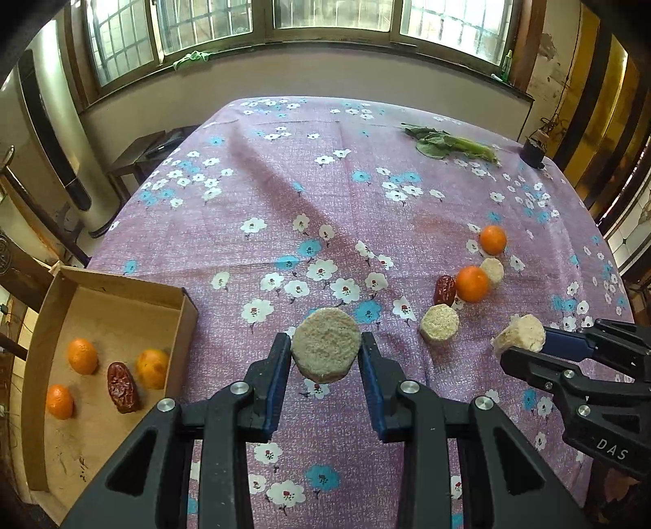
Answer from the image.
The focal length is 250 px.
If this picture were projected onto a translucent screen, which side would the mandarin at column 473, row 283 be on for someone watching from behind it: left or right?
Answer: left
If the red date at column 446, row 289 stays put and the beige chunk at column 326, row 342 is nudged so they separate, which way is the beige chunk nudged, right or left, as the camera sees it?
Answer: left
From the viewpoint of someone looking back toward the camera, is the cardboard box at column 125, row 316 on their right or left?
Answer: right
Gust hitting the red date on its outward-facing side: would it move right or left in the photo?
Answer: left
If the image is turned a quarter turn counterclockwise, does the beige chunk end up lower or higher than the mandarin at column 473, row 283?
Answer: lower
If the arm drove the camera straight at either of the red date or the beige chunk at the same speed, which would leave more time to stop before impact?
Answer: the red date
